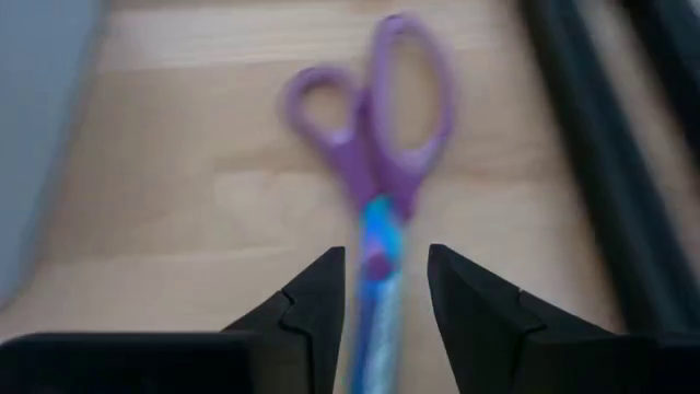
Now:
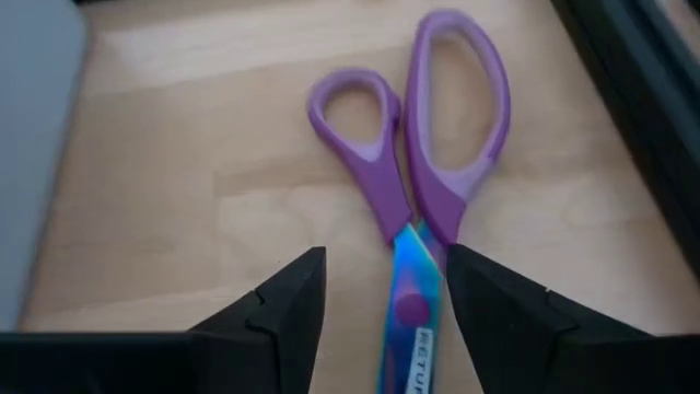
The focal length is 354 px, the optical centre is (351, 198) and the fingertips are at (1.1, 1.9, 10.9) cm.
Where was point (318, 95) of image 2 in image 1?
[294, 90]
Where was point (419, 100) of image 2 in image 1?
[379, 96]
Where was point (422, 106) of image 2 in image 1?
[381, 102]
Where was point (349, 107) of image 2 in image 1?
[319, 101]
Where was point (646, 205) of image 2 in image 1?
[578, 206]
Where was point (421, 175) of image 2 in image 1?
[381, 163]
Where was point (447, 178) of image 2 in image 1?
[402, 165]
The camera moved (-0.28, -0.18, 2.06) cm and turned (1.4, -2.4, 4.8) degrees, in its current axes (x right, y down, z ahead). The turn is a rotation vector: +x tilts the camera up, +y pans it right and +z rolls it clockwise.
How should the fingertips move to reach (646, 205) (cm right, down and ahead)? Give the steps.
Same point in image 1: (578, 206)
Lens distortion: small
With the camera's turn undone = (578, 206) rotated by (-1.4, 2.4, -4.8) degrees = (600, 195)
Disparity in x = 600 - 646 = -46 px
Pixels from centre = 600 - 351 = 249 px
Depth = (focal length · move right - pixels from centre · move ahead) / disparity = (354 · (-0.28) - 249 · 2.06) / (-46) = (-99.12 - 512.94) / (-46) = -612.06 / (-46) = 13.3 cm
Right of the camera = (x - centre x) · depth / focal length = (646 - 351) · 13.3 / 354 = 11.1 cm
Down from the camera = (y - centre y) · depth / focal length = (205 - 198) · 13.3 / 354 = 0.3 cm
From the fingertips = (right, down, depth) - fingertips = (11.1, 0.3, 13.3) - (1.1, 1.9, 10.9) = (10.0, -1.6, 2.4) cm
Would closing now pinch that exact spot? no
